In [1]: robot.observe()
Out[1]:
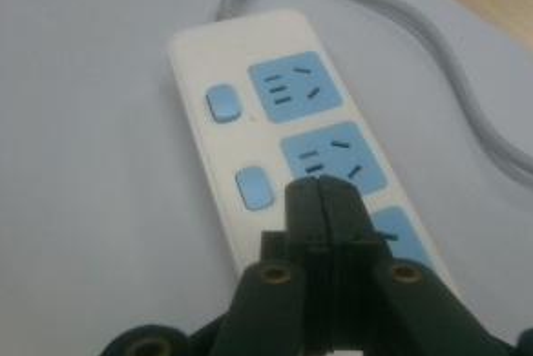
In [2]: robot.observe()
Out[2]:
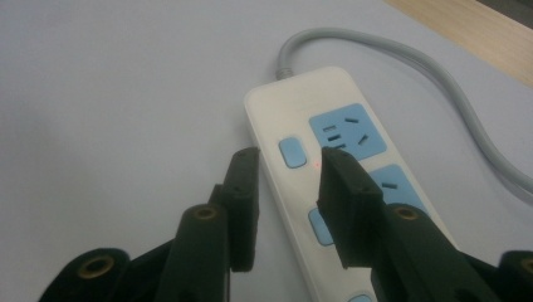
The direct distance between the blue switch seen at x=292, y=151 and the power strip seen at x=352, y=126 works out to 4 cm.
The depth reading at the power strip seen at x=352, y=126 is 16 cm.
